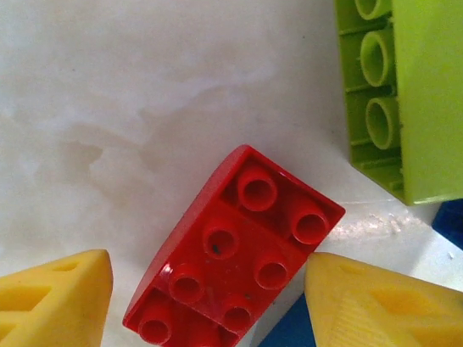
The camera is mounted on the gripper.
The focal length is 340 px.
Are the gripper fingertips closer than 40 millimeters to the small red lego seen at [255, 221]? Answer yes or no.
Yes.

